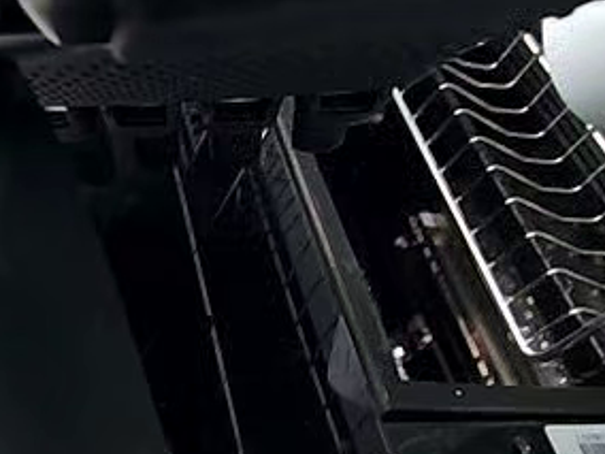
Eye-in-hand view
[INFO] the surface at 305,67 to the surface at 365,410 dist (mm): 167
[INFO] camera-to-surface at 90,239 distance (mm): 57
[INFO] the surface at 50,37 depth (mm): 61
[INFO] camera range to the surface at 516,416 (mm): 255
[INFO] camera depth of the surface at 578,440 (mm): 258
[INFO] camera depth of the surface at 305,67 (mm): 80
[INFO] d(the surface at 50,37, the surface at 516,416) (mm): 238
